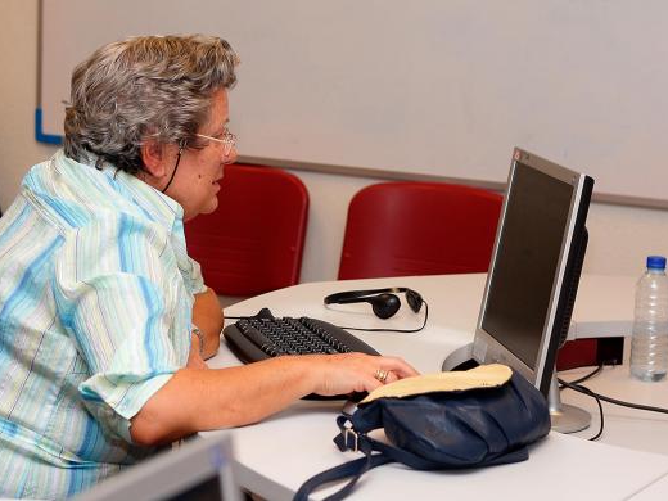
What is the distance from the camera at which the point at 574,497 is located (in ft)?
4.83

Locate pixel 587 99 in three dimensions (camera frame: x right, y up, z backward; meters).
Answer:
(0.72, 0.43, -3.23)

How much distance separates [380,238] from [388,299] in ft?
3.13

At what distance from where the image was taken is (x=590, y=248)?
11.0 ft

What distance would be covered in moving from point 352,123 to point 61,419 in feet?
6.53

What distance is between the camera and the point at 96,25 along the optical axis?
3.84m

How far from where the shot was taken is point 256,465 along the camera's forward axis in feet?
5.07

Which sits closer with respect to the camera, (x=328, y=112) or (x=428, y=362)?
(x=428, y=362)

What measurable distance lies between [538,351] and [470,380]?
0.74 feet

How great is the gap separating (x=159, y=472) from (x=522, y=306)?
1340mm

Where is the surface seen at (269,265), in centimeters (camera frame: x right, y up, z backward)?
(-20, -5, -350)

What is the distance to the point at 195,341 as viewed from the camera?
6.53ft

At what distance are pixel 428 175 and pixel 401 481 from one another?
6.72ft

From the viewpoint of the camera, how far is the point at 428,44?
3.40 metres

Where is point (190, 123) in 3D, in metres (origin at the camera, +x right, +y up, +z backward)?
(-0.24, 0.21, -1.88)

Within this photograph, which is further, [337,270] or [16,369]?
[337,270]

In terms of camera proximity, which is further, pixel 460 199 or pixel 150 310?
pixel 460 199

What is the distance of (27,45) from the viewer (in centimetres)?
399

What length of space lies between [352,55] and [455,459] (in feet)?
7.15

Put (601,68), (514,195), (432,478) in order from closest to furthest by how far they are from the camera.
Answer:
(432,478) < (514,195) < (601,68)

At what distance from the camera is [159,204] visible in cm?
182

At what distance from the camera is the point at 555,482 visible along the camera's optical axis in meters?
1.52

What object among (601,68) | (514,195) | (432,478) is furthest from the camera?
(601,68)
